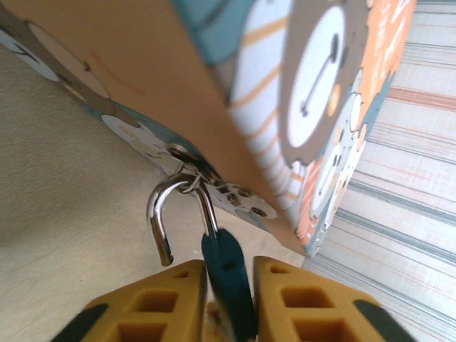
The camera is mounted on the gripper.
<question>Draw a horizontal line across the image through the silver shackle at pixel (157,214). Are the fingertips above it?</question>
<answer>No.</answer>
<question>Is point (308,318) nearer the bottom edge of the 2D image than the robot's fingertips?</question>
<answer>Yes.</answer>
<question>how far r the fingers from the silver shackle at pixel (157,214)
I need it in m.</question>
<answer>From the end effector fingertips to the silver shackle at pixel (157,214) it is 0.031 m.</answer>
